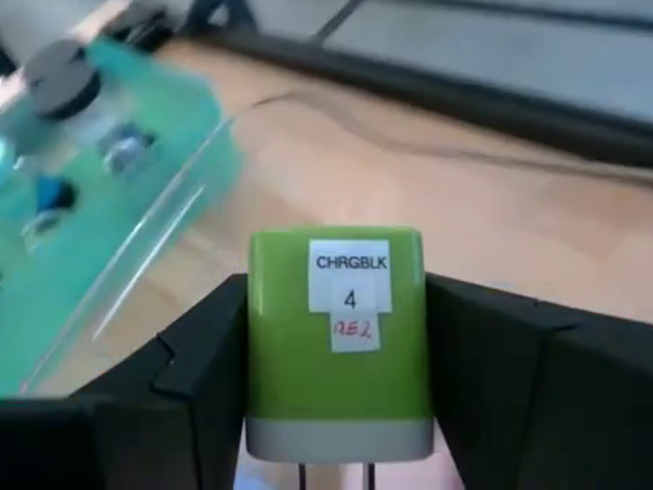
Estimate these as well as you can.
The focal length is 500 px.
Query: After rotating the frame by 180°, which direction from the green charger block @ (x=338, y=350), left or right, would you look to find the black round cap @ (x=62, y=97)?
Result: Right
Query: Relative to the black round cap @ (x=62, y=97), does the green charger block @ (x=338, y=350) belong to the background or the foreground of the shot?
Result: The foreground
Query: Rotating the picture 90 degrees counterclockwise, which would sit farther right, the black round cap @ (x=62, y=97) or the green charger block @ (x=338, y=350)?
Result: The green charger block
Query: If the green charger block @ (x=338, y=350) were nudged slightly to the left in the image, would the gap between it and the black round cap @ (x=62, y=97) in the photo shrink?
Result: Yes
Query: Would it be incorrect to say the green charger block @ (x=338, y=350) sits farther from the lens than the black round cap @ (x=62, y=97)?
Result: Yes
